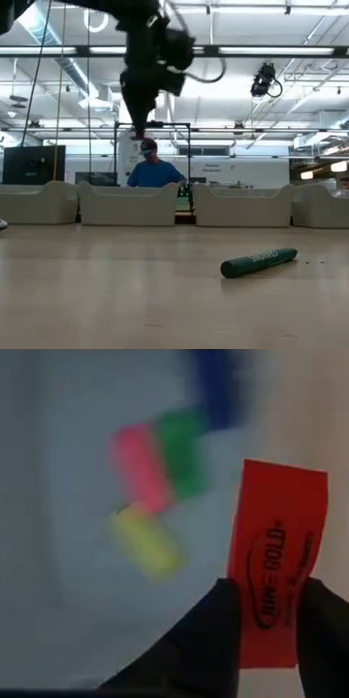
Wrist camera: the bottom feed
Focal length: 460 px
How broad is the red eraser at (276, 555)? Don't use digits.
two centimetres
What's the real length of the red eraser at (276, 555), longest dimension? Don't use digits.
four centimetres
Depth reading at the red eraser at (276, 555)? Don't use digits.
ten centimetres
